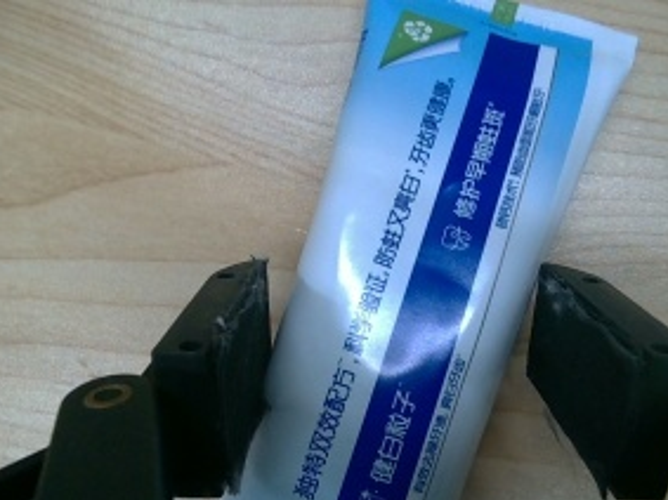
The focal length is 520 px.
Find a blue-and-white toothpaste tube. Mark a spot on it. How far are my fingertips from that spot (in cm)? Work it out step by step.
Where the fingertips would meet: pixel (400, 312), depth ~ 11.2 cm
Blue-and-white toothpaste tube: pixel (485, 88), depth ~ 10.0 cm
Ahead = object depth - fingertip depth = 10.0 - 11.2 = -1.2 cm
Right of the fingertips ~ 1.6 cm
Down from the fingertips ~ -4.4 cm
Distance = sqrt(ahead**2 + right**2 + down**2) = sqrt((-1.2)**2 + 1.6**2 + (-4.4)**2) = 4.8 cm
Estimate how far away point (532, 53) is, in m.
0.103
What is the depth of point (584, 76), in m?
0.103
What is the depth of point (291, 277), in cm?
11.6
